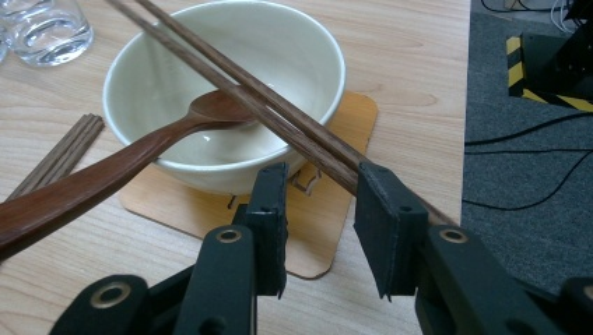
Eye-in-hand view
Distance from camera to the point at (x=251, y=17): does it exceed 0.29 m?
No
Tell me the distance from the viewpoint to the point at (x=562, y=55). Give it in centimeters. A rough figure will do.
104 cm or so.
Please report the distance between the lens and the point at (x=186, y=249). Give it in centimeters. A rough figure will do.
Approximately 18 cm.
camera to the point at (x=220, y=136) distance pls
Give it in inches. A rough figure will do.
8 in.
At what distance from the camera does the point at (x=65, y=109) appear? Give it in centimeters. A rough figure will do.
It's 24 cm away.
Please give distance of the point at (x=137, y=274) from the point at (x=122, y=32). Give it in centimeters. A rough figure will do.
Estimated: 23 cm.
